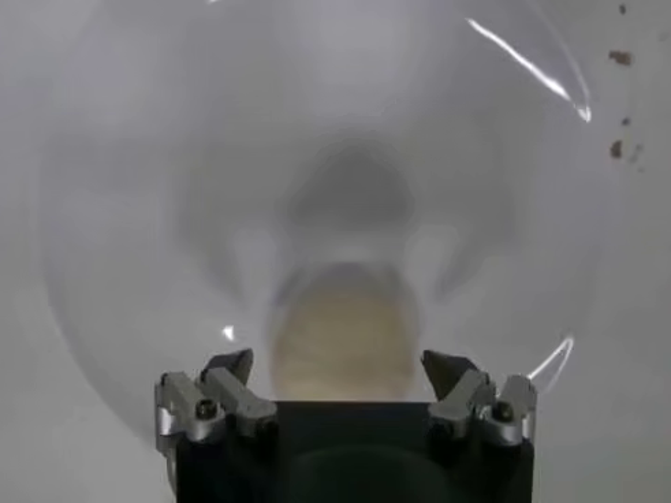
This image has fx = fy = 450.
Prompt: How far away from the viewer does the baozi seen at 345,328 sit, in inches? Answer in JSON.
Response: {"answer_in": 10.4}

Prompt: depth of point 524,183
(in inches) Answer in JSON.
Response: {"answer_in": 10.5}

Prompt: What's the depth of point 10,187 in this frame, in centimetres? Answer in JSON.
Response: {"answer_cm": 24.6}

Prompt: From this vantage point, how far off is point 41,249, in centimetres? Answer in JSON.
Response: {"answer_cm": 24.8}

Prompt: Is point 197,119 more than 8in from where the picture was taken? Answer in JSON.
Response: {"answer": true}

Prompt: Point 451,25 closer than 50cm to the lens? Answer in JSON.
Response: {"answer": true}

